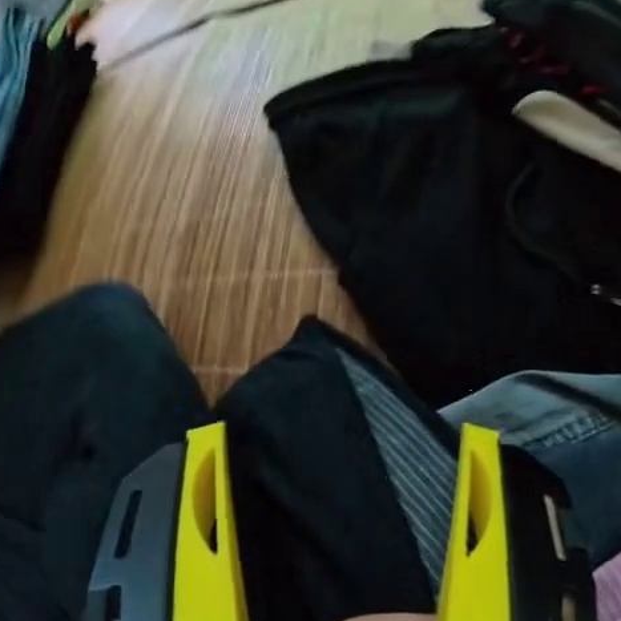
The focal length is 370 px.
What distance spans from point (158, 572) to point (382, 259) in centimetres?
18.9

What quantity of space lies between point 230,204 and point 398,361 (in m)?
0.177

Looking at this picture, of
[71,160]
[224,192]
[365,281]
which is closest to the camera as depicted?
[365,281]

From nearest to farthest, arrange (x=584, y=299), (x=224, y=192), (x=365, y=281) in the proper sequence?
(x=584, y=299) < (x=365, y=281) < (x=224, y=192)

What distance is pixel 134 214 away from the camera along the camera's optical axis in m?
0.330

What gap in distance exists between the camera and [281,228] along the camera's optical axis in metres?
0.261

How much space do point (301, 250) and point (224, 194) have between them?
9.2cm

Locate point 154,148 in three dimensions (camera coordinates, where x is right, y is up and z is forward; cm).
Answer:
(-15.3, 17.1, 35.8)

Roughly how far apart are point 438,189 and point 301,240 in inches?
3.58

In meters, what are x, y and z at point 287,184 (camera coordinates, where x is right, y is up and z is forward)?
(-0.017, 0.092, 0.273)

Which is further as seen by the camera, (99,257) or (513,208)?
(99,257)

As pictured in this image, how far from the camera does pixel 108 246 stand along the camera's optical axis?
1.088ft

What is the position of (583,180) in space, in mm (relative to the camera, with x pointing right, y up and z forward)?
(155, 92, 188)

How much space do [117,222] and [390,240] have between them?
259 millimetres

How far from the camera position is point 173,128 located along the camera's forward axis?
0.358 metres

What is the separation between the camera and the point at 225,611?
2.07 inches

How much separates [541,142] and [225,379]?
251mm

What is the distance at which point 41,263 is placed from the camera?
381 mm

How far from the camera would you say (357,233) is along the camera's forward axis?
0.228 m

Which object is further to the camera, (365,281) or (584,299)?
(365,281)

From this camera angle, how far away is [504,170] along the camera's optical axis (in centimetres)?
20.8

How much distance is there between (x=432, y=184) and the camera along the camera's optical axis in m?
0.217

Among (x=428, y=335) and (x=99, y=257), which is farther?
(x=99, y=257)
